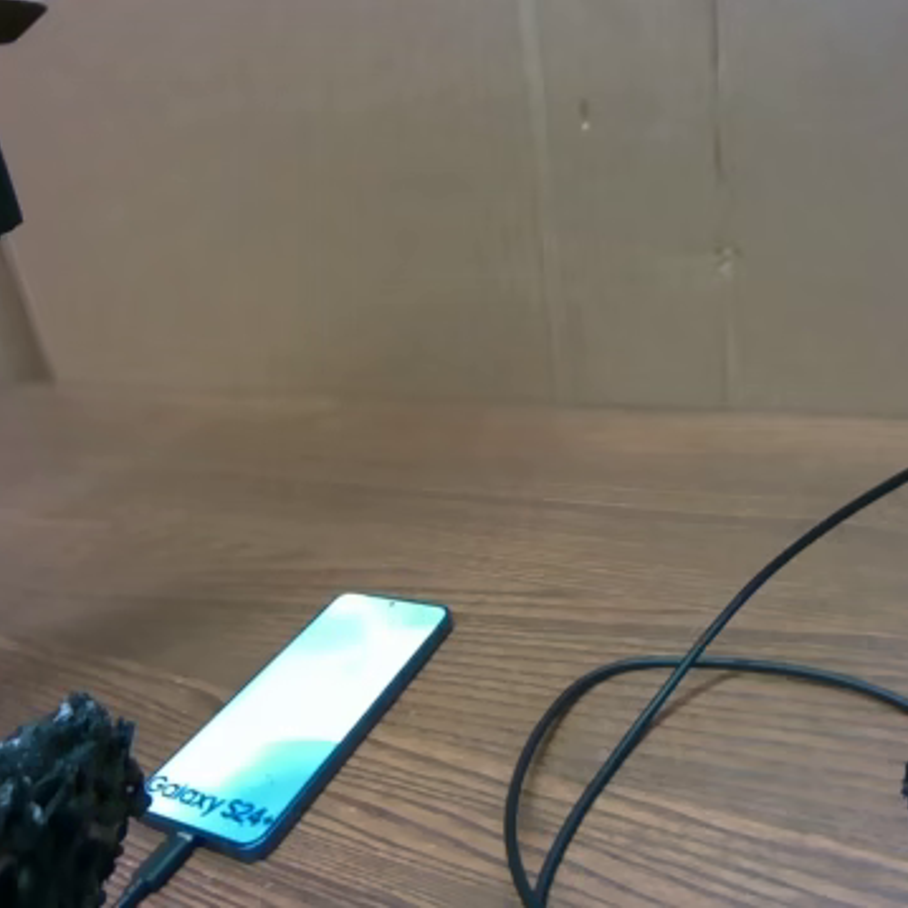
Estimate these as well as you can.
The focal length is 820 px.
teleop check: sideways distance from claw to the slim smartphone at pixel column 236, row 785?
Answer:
The left/right displacement of the slim smartphone at pixel column 236, row 785 relative to the tool tip is 12.7 cm left.
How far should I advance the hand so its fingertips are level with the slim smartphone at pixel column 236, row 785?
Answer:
The gripper's remaining advance to be level with the slim smartphone at pixel column 236, row 785 is 18.0 cm.
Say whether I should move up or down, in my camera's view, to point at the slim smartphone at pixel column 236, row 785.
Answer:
In my own camera frame, to point at the slim smartphone at pixel column 236, row 785 I have to go down.
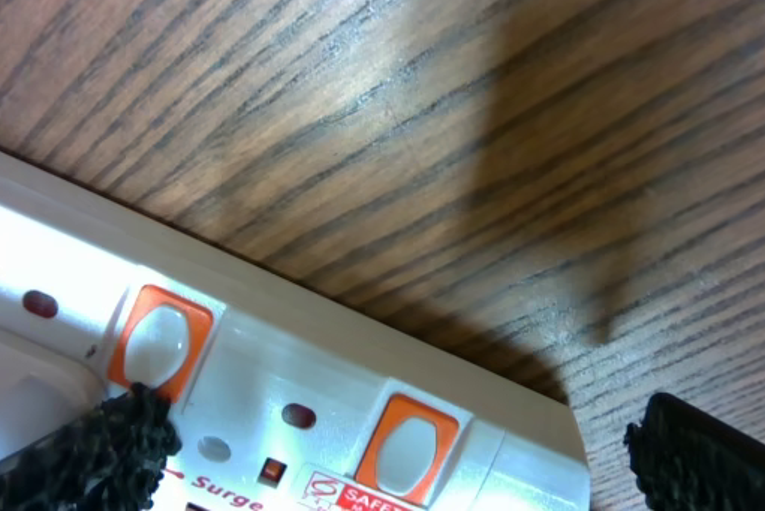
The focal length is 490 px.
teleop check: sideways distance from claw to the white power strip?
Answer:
The left/right displacement of the white power strip relative to the tool tip is 1.5 cm left.
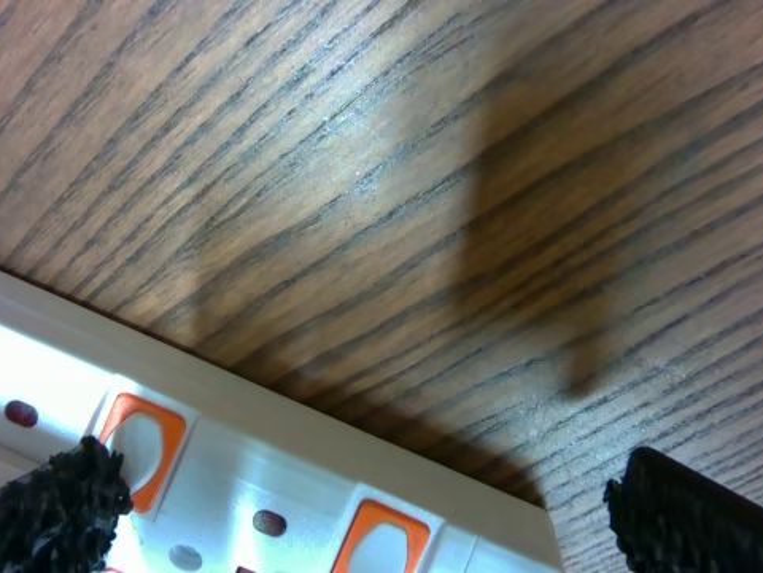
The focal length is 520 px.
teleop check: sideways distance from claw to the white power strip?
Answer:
The left/right displacement of the white power strip relative to the tool tip is 2.0 cm left.
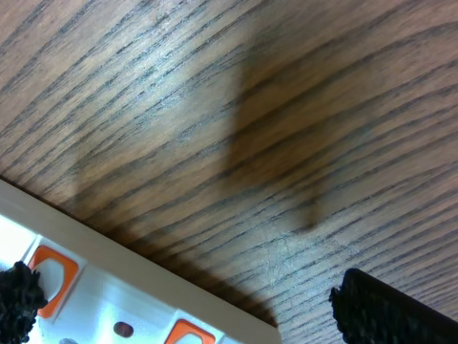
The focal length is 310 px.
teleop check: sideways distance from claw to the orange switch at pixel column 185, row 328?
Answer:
The left/right displacement of the orange switch at pixel column 185, row 328 relative to the tool tip is 0.2 cm left.
